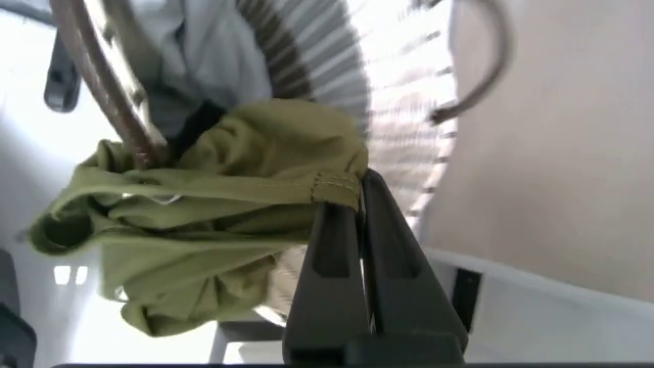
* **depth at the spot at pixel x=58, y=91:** 20.8 in.
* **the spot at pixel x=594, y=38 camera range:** 28.9 in.
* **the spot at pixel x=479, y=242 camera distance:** 33.8 in.
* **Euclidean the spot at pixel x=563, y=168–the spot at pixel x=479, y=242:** 10.3 in.
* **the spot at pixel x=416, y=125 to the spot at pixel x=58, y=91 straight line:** 22.1 in.
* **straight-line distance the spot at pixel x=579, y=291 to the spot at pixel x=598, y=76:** 18.7 in.
